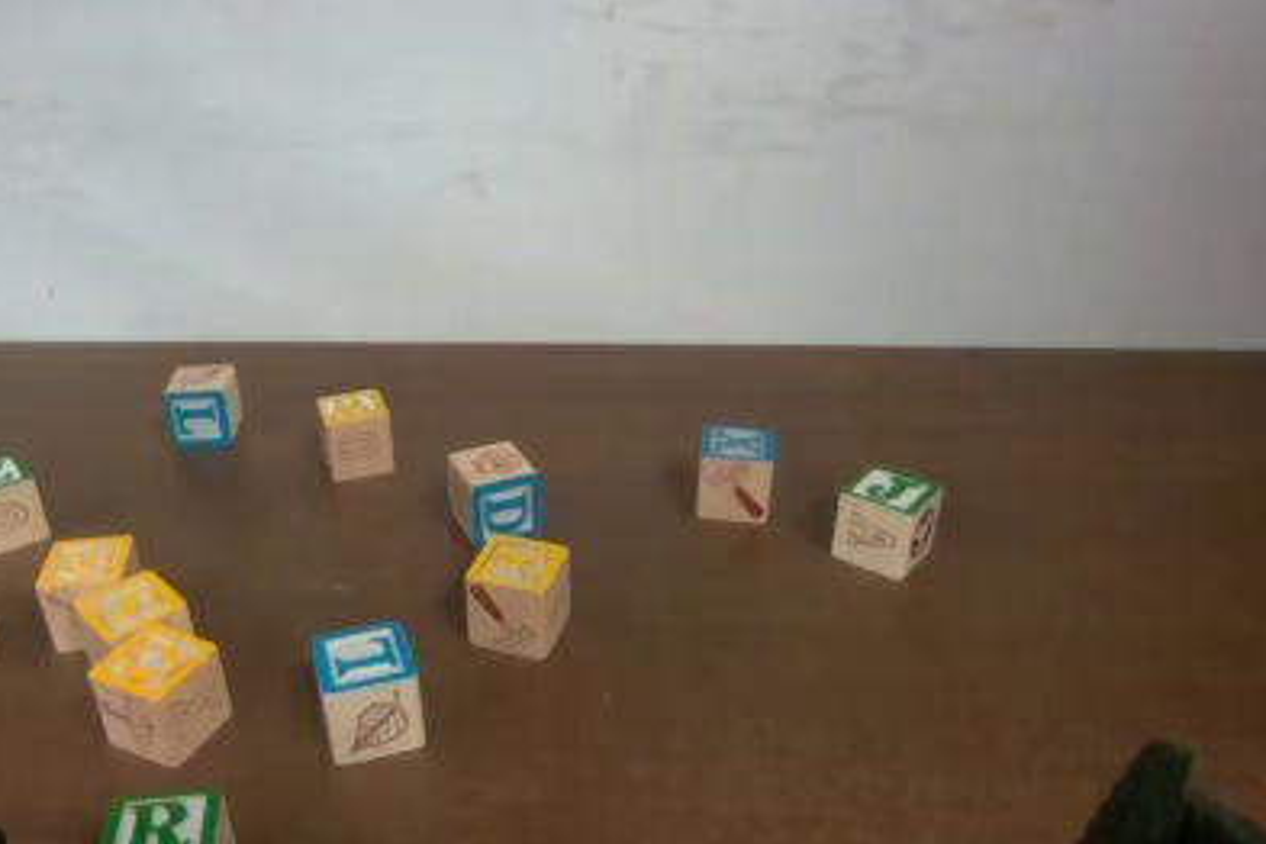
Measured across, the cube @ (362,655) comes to 3.0 centimeters.
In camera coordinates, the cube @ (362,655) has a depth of 33.7 centimeters.
